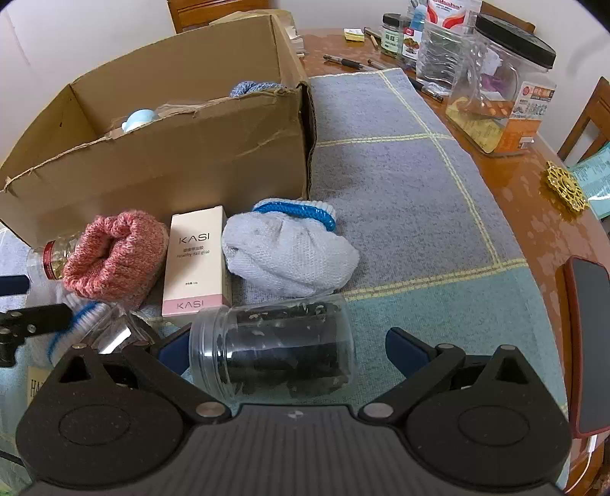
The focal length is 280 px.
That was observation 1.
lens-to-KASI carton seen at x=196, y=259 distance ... 0.174 metres.
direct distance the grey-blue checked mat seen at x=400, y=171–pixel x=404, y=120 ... 0.092 metres.
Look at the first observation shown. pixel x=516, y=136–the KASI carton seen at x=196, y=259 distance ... 0.333 metres.
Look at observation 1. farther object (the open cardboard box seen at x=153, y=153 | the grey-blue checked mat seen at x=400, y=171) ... The grey-blue checked mat.
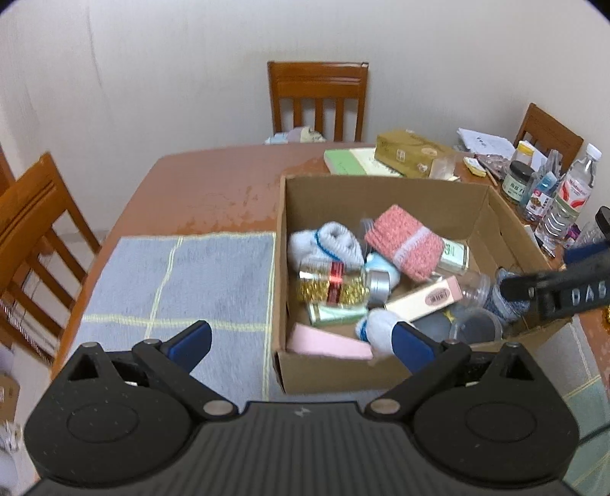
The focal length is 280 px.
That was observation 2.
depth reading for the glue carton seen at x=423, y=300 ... 0.257 metres.
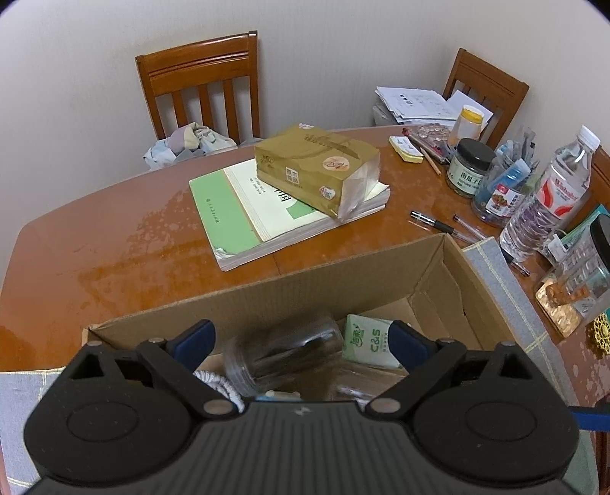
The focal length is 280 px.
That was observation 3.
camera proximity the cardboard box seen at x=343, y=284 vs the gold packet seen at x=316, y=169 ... The cardboard box.
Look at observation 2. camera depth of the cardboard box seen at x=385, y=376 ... 0.197 metres.
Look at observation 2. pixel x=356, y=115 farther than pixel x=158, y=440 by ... 1.001 metres.
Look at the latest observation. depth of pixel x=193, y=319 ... 0.186 metres.
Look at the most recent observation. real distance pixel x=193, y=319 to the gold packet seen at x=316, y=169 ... 0.197 metres.
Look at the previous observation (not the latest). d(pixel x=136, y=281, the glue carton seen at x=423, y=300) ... 0.355 metres.
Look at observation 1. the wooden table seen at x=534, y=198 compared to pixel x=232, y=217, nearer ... Pixel x=232, y=217.
